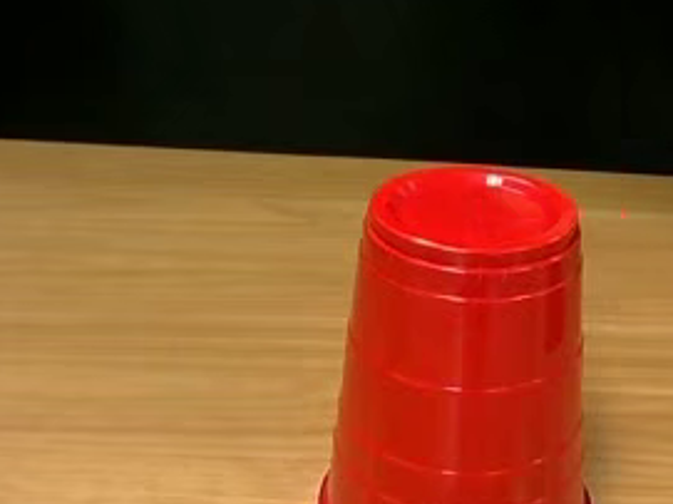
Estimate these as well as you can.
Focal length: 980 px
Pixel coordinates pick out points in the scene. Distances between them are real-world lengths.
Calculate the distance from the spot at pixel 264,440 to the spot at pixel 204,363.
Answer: 2.4 inches
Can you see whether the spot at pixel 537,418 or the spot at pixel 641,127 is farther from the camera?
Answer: The spot at pixel 641,127
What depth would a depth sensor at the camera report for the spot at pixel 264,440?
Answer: 14.3 inches
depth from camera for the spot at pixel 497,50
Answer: 26.2 inches
